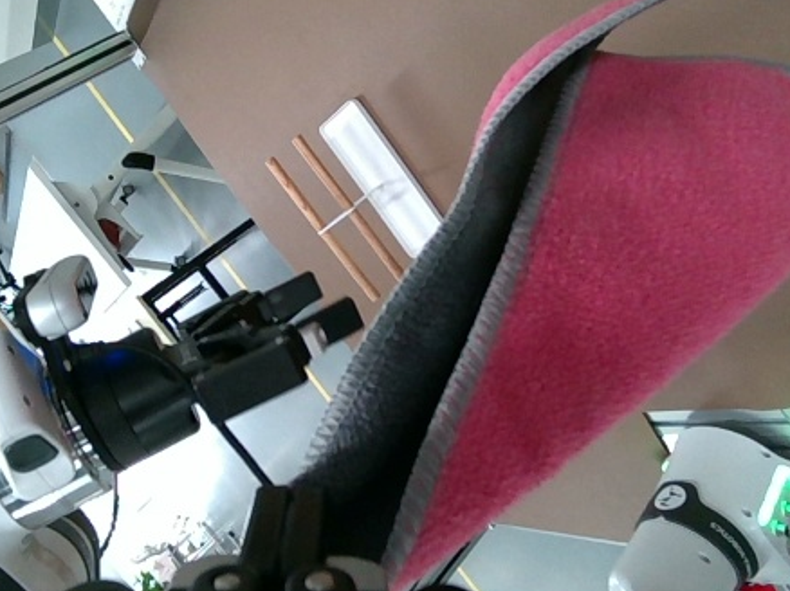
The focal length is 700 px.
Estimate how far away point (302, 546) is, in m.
0.131
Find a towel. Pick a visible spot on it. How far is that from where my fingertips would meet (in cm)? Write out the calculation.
Where the fingertips would meet: pixel (296, 528), depth ≈ 16.4 cm
Towel: pixel (639, 195), depth ≈ 19.8 cm
Forward = object depth - fingertip depth = 19.8 - 16.4 = 3.4 cm
Right of the fingertips ≈ 9.5 cm
Down from the fingertips ≈ -8.2 cm
Distance = sqrt(forward^2 + right^2 + down^2) = sqrt(3.4^2 + 9.5^2 + (-8.2)^2) = 13.0 cm
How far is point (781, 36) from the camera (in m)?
0.556
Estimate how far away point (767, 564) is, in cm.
76.8
